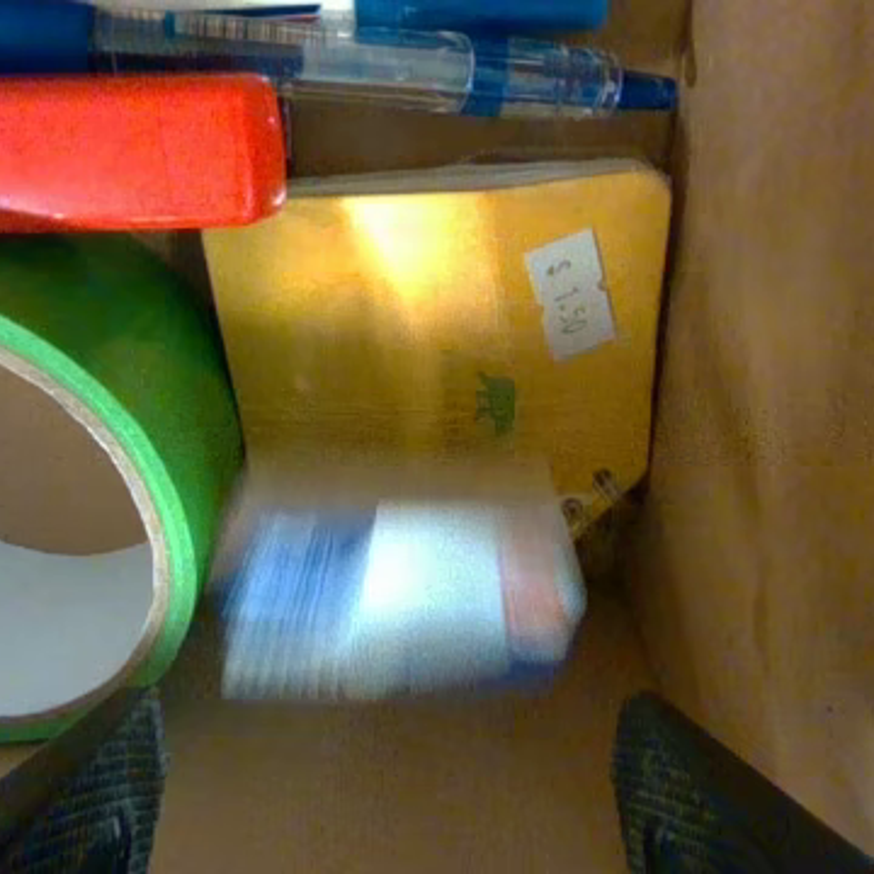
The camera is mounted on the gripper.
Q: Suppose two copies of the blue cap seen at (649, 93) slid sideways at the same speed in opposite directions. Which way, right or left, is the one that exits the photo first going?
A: right
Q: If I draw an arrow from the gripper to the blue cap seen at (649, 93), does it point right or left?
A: right
